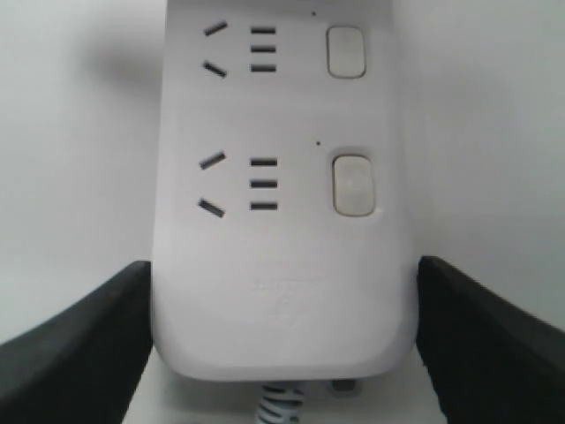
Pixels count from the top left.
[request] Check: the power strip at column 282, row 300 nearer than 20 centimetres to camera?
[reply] yes
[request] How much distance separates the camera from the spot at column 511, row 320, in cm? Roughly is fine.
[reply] The spot at column 511, row 320 sits about 8 centimetres away.
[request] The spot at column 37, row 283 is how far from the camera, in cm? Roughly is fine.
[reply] It's about 14 centimetres away.
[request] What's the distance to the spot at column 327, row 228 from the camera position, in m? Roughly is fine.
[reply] Roughly 0.11 metres from the viewpoint.
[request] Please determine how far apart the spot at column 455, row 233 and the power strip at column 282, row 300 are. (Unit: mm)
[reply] They're about 74 millimetres apart.
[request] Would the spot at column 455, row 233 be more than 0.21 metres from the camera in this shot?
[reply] no
